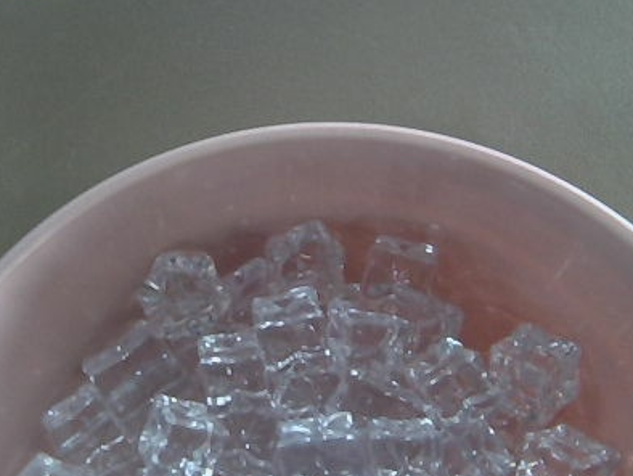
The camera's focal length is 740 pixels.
Give me the depth of the surface at 590,47. In m, please. Leave out the unit.
Answer:
0.270
Estimate the camera's range to the surface at 502,295. In m, please. Leave out the unit.
Answer:
0.215
In this image, which is closer: the surface at 77,29 or the surface at 232,447?
Answer:
surface at 232,447
Please compute the straight-line distance between the surface at 77,29 and the surface at 502,295. In m, please. Leave out the unit.
Answer:
0.176
Estimate how far the surface at 622,31 lies from the surface at 477,113 in the physical scene. In m, please. Leave out the unit.
Answer:
0.058
Less than 0.53 m between the lens and the surface at 477,113?
Answer:
Yes
Depth estimate for the surface at 511,118, please. In m, please. Leave out the unit.
Answer:
0.268
what is distance of the surface at 622,31 to the camera
In m, please. Leave out the unit.
Answer:
0.271
